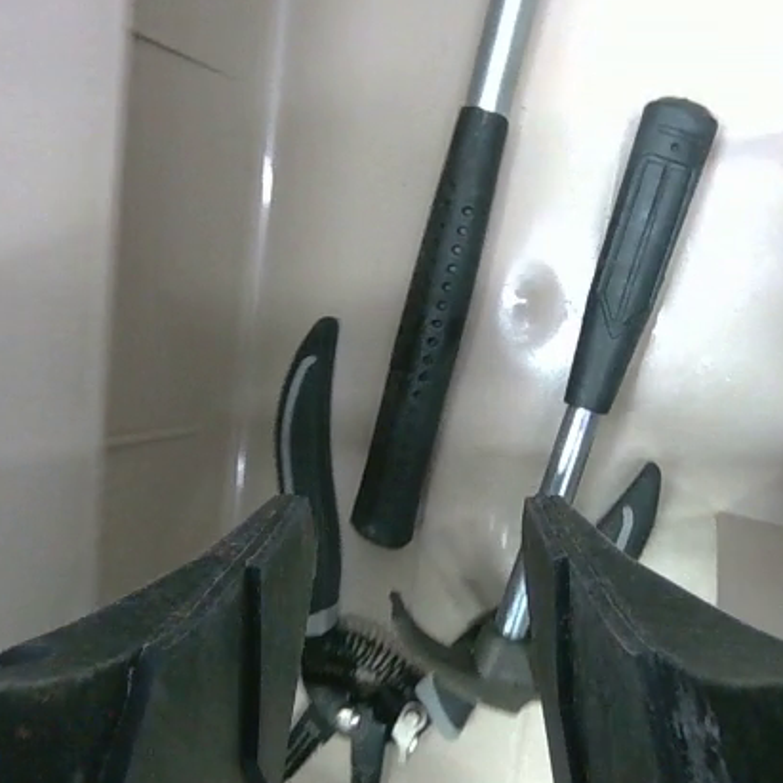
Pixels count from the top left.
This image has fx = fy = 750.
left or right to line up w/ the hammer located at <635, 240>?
I'd say right.
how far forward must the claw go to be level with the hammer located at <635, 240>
Around 7.3cm to go.
